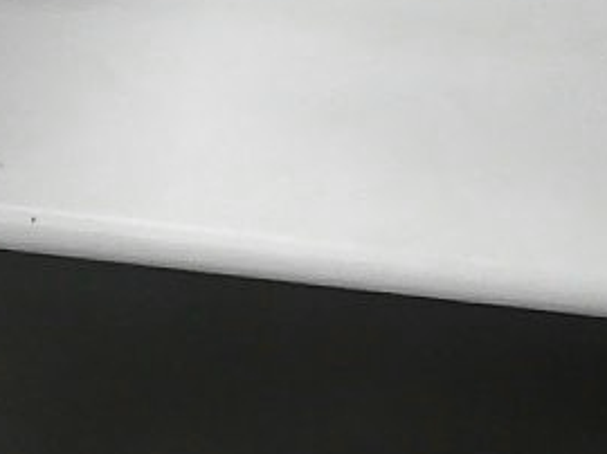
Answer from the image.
3D distance between the point at (495, 100) and the point at (345, 322): 75 cm
farther object (the point at (345, 322) | the point at (354, 104)): The point at (345, 322)
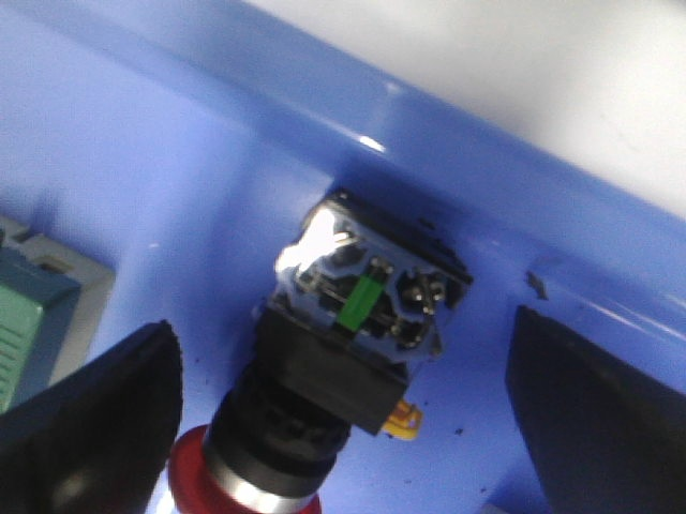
3D distance between the point at (79, 126) and the point at (382, 108): 8 cm
farther object (the point at (79, 126) | the point at (625, 425)): The point at (79, 126)
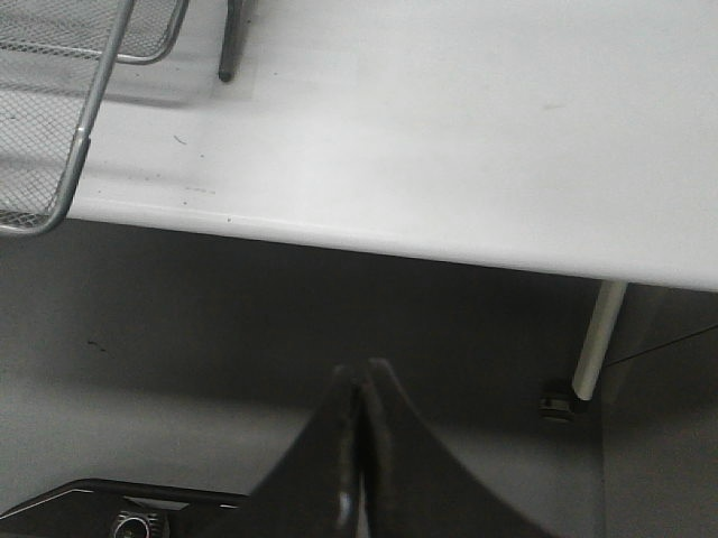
3D distance between the point at (640, 175) and the point at (92, 489): 95 cm
farther object (the point at (564, 400) | the point at (568, 70)): The point at (564, 400)
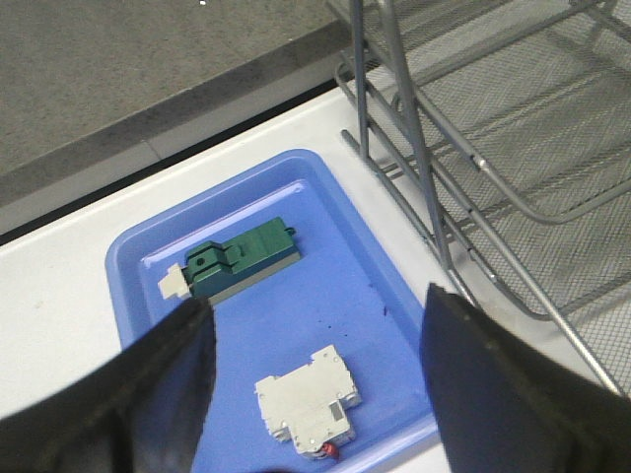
3D distance between the point at (47, 279) and the point at (68, 157): 14 cm
farther object (the point at (68, 157) | the point at (144, 33)): The point at (144, 33)
